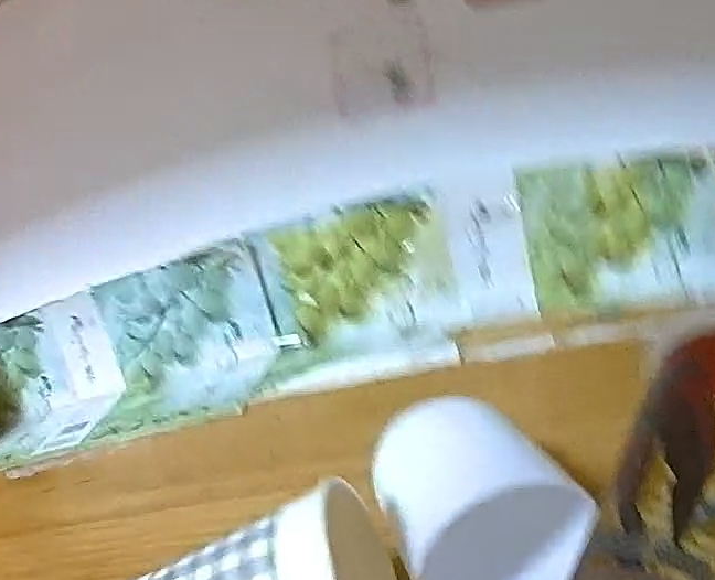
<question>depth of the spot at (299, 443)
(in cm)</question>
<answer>39.6 cm</answer>
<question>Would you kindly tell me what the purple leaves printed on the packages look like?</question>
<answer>The printed leaves are actually green and yellowish-green.</answer>
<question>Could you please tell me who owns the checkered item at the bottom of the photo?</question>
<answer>Sorry, the photo can't show that.</answer>
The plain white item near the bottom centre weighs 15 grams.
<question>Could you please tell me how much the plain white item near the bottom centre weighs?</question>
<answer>The plain white item weighs 15 grams.</answer>
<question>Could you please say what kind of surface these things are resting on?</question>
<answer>A light brown, wood-look surface.</answer>
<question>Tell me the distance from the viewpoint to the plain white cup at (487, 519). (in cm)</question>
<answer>20.0 cm</answer>
